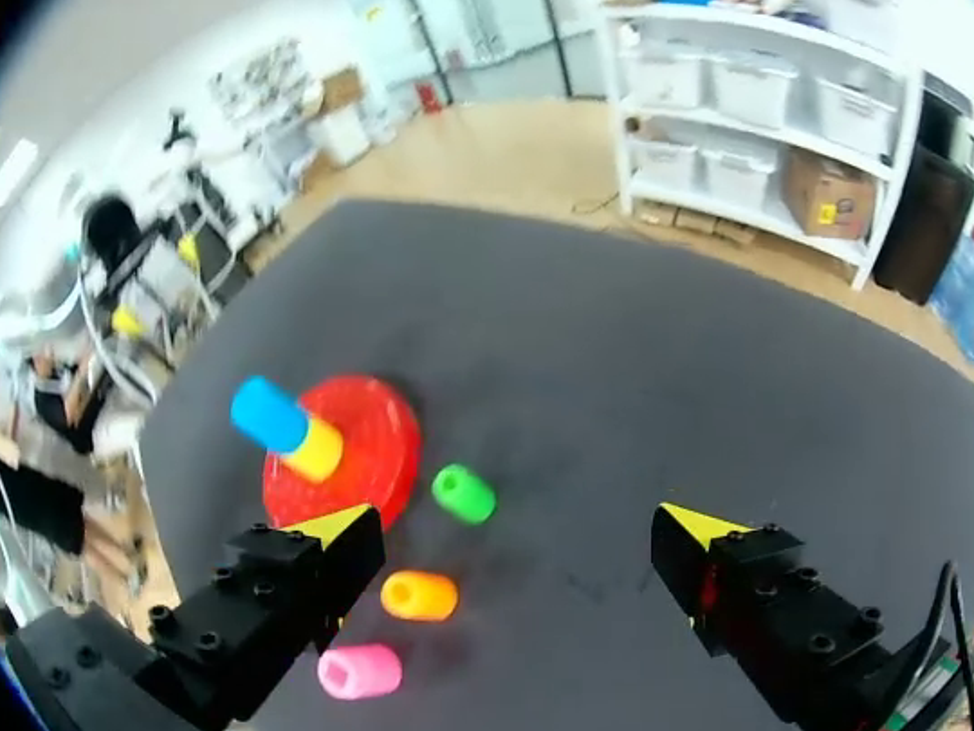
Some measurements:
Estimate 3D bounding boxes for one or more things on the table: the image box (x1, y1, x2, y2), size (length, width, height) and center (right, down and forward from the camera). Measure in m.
- orange cylinder: [381, 570, 458, 621]; [0.032, 0.031, 0.055]; [-0.045, 0.152, 0.218] m
- green cylinder: [431, 464, 496, 525]; [0.050, 0.027, 0.054]; [-0.023, 0.094, 0.253] m

